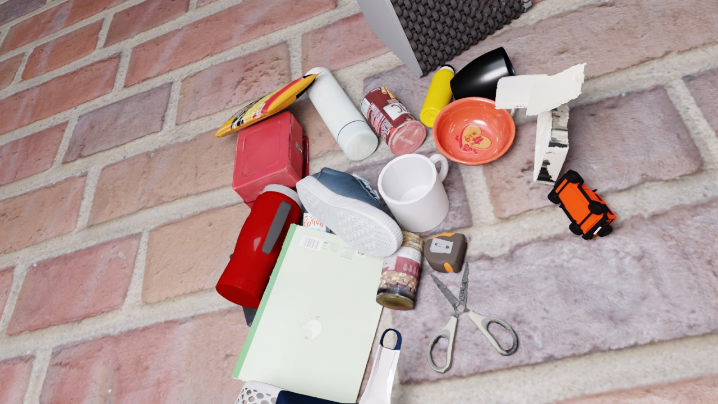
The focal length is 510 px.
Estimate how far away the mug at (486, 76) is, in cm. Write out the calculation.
Opposite edges: (452, 95), (512, 65)
True span across the view: about 11.4 cm
Span in pixels = sqrt((512 - 452)^2 + (95 - 65)^2) = 67 px
Distance from the camera = focal length * true span / span in pixels = 510 * 11.4 / 67 = 86.8 cm
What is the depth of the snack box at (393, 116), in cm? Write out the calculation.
Opposite edges: (366, 94), (418, 148)
True span across the view: about 13.3 cm
Span in pixels = sqrt((418 - 366)^2 + (148 - 94)^2) = 75 px
Distance from the camera = focal length * true span / span in pixels = 510 * 13.3 / 75 = 90.4 cm
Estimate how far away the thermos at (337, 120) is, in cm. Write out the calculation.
Opposite edges: (309, 70), (369, 156)
True span across the view: about 20.1 cm
Span in pixels = sqrt((369 - 309)^2 + (156 - 70)^2) = 105 px
Distance from the camera = focal length * true span / span in pixels = 510 * 20.1 / 105 = 97.6 cm
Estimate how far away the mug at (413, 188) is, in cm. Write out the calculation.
Opposite edges: (413, 153), (413, 232)
True span across the view: about 12.4 cm
Span in pixels = 232 - 153 = 79 px
Distance from the camera = focal length * true span / span in pixels = 510 * 12.4 / 79 = 80.1 cm
